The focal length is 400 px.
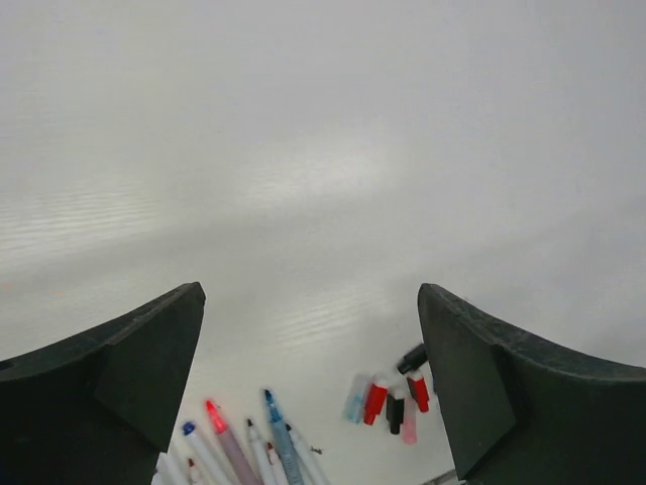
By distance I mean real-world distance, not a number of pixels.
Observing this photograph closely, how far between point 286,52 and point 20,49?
6.76 inches

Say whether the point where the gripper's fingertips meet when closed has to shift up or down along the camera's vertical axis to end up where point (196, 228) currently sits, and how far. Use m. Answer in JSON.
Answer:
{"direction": "up", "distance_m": 0.030}

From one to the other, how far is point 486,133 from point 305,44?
0.184 m

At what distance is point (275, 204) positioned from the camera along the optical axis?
0.305 meters

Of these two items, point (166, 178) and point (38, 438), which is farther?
point (166, 178)

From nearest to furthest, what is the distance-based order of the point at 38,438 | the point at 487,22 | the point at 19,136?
the point at 38,438
the point at 19,136
the point at 487,22

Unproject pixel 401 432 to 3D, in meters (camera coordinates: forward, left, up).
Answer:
(0.353, -0.068, -0.166)

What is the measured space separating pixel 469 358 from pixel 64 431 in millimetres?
89

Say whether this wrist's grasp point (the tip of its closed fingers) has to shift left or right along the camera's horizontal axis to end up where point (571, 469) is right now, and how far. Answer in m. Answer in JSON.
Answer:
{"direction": "right", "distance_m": 0.046}

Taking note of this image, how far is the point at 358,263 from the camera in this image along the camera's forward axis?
331 mm

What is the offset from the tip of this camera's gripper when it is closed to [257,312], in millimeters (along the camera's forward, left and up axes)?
(156, 47, -34)

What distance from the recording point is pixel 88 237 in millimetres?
263

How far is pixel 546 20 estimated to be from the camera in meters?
0.384

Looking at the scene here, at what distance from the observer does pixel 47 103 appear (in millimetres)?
251

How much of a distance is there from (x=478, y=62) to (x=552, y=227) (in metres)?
0.181

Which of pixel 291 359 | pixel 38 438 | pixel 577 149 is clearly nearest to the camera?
pixel 38 438

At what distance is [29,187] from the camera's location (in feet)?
0.822

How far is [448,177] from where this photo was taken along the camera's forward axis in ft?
1.169

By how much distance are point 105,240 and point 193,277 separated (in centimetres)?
6.3

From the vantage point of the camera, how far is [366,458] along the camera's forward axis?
13.57 inches

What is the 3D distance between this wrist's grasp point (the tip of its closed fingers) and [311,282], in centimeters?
16.9

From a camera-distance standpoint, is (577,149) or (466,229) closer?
(466,229)

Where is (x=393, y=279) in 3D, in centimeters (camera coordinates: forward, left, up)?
(34.3, -5.8, -2.7)

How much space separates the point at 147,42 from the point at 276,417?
0.950 ft

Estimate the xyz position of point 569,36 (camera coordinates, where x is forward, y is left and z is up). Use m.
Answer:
(0.395, -0.247, 0.213)

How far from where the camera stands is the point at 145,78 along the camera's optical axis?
0.269m

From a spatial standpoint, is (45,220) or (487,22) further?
(487,22)
